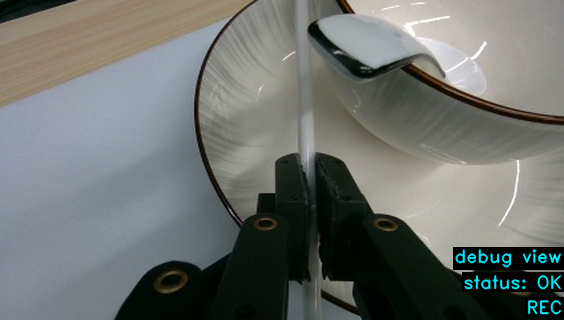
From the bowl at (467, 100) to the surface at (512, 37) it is 9 cm.
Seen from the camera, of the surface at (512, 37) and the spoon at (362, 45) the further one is the surface at (512, 37).
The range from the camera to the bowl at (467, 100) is 7 cm.
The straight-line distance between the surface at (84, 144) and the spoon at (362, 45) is 14 cm.
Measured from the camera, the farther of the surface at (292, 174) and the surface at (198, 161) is the surface at (198, 161).
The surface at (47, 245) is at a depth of 12 cm.
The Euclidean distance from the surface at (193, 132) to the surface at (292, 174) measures 8 cm.
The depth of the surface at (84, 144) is 14 cm.
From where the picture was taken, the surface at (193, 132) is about 15 cm away.
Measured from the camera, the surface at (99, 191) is 13 cm away.
